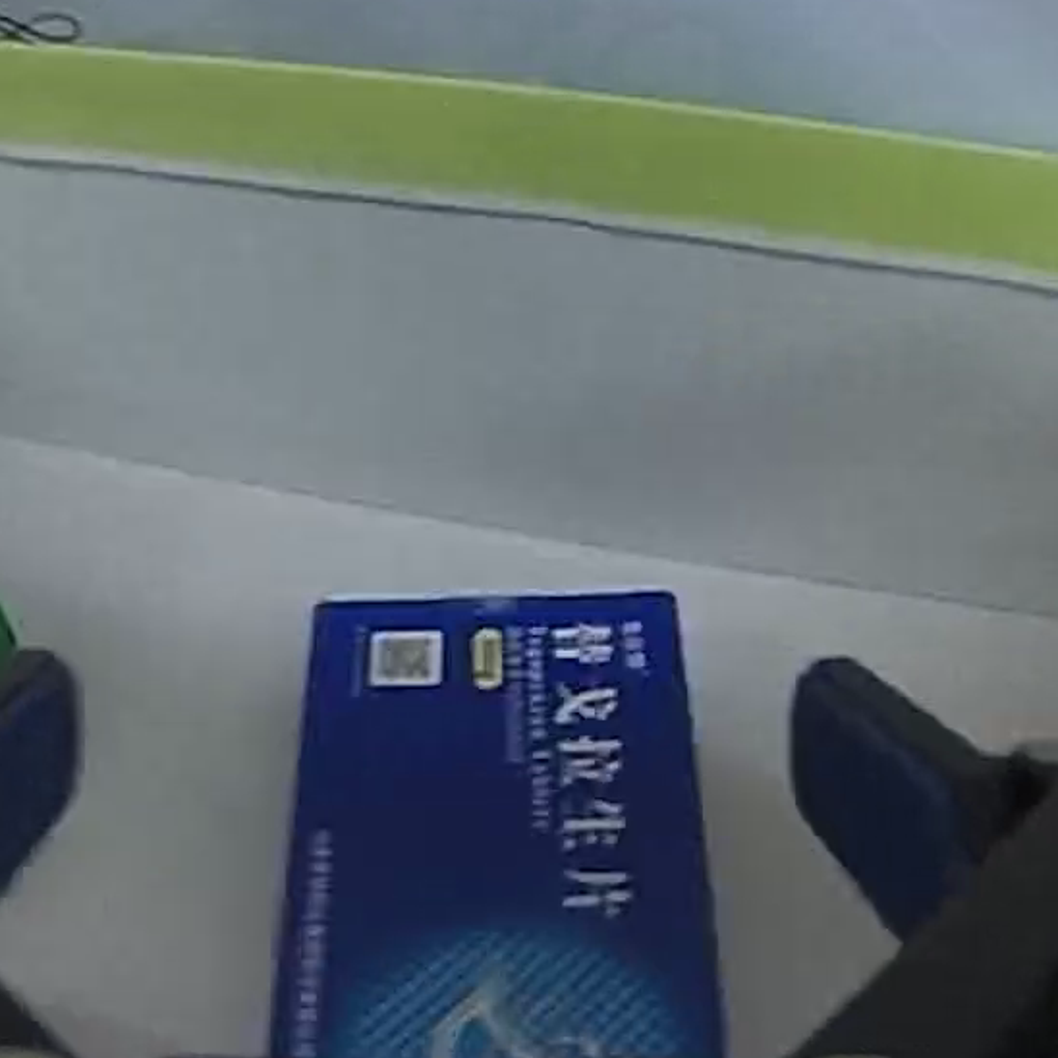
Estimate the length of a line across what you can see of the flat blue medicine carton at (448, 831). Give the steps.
Real size ≈ 5.5 cm
Edge pixels: (292, 831), (701, 831)
Size in pixels = 701 − 292 = 409 px
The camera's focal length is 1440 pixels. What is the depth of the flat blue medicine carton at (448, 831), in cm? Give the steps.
Distance from the camera = focal length × real size ÷ size in pixels = 1440 × 5.5 ÷ 409 = 19.4 cm
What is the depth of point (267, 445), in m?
0.25
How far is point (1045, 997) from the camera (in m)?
0.06
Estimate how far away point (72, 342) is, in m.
0.25
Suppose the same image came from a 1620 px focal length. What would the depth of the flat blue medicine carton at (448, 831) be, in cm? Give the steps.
Distance from the camera = focal length × real size ÷ size in pixels = 1620 × 5.5 ÷ 409 = 21.8 cm
